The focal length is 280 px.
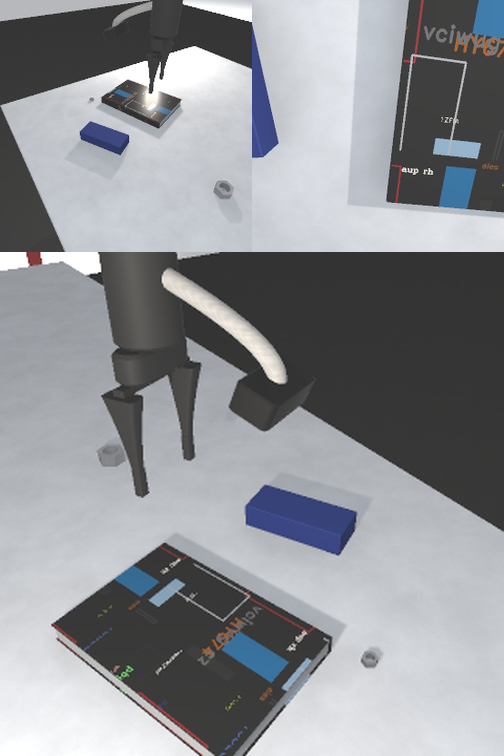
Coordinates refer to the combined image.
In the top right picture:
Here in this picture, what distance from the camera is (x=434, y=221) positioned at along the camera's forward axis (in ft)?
0.840

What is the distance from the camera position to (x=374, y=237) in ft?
0.877

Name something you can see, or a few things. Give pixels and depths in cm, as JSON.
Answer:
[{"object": "book", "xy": [500, 57], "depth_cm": 18.3}]

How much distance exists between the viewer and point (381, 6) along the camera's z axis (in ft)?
0.657

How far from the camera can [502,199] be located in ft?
0.720

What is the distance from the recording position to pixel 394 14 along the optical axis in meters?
0.201

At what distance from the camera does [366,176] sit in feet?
0.808

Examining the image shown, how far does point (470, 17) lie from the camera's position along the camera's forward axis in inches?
6.98

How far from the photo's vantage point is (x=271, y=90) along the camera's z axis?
22.8 centimetres
